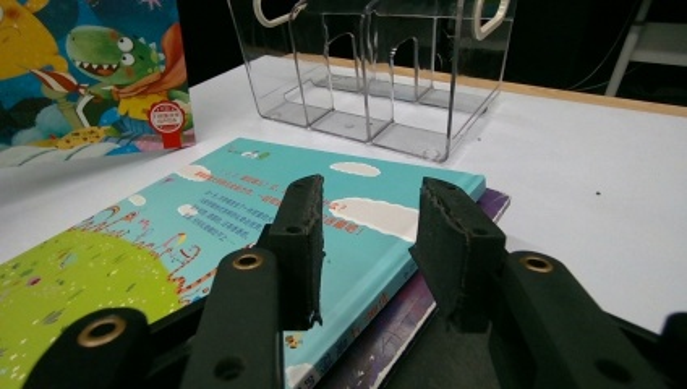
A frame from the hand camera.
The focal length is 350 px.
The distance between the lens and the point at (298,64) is 0.341 metres.
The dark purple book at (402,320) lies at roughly 0.146 metres from the camera.
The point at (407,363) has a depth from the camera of 0.140 metres.
